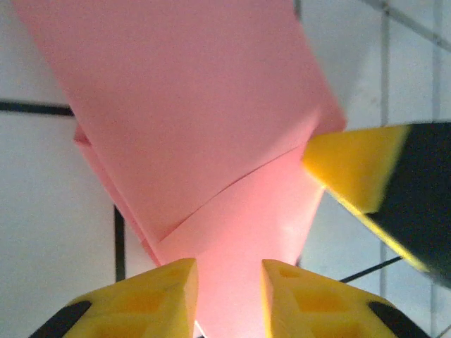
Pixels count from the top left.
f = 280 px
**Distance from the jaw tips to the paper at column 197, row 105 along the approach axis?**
3.8 centimetres more.

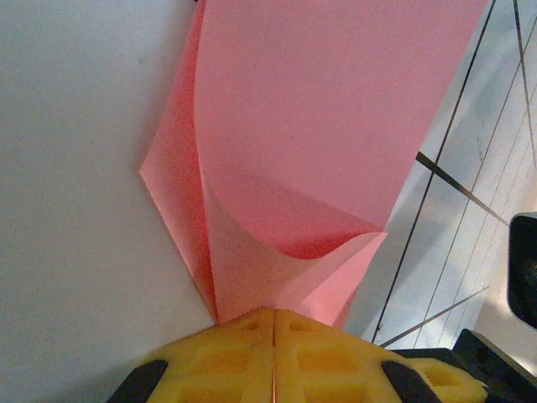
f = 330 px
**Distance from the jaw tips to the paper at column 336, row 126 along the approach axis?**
1.9 centimetres more.

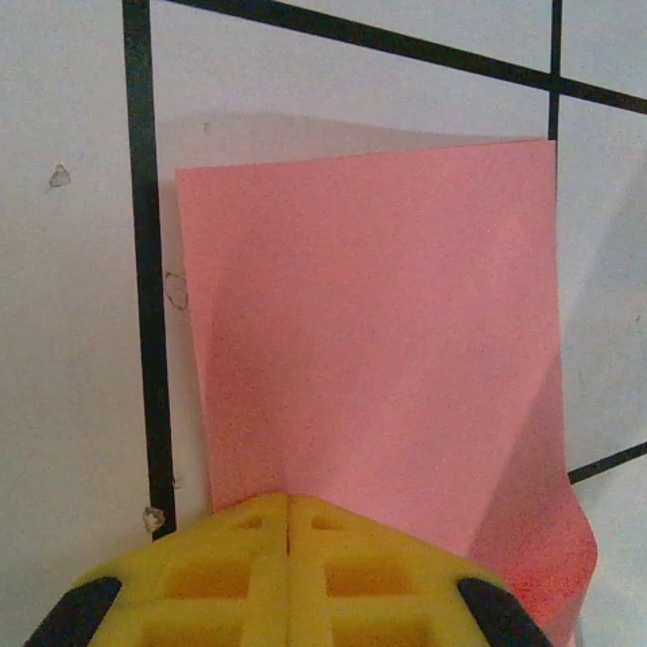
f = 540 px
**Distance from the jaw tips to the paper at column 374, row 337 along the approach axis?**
2.2 centimetres more.

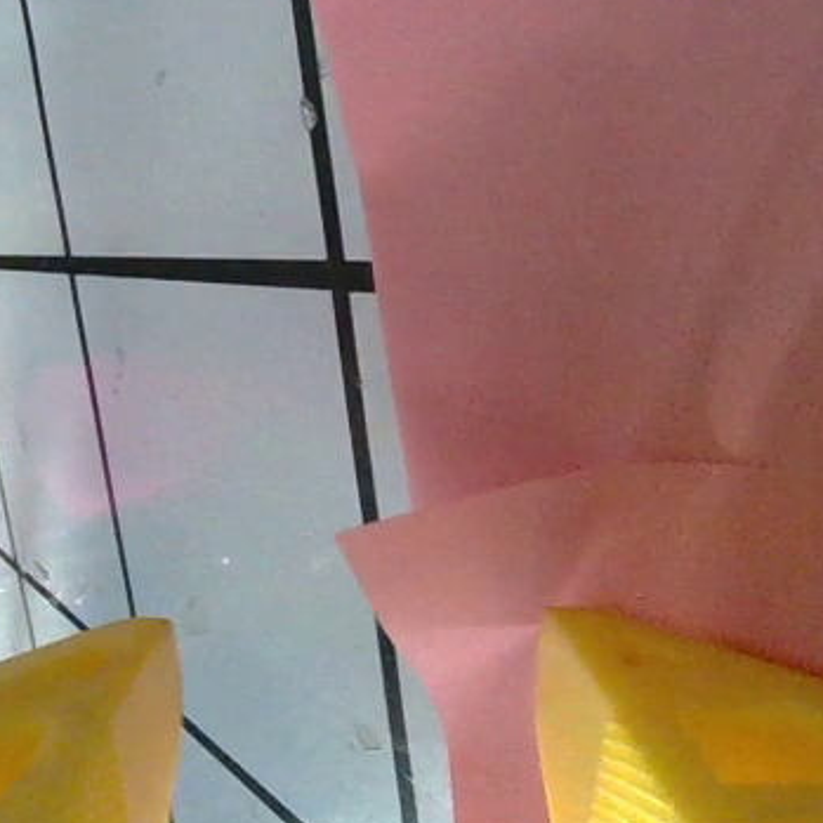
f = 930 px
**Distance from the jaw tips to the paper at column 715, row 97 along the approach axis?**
0.6 centimetres more.

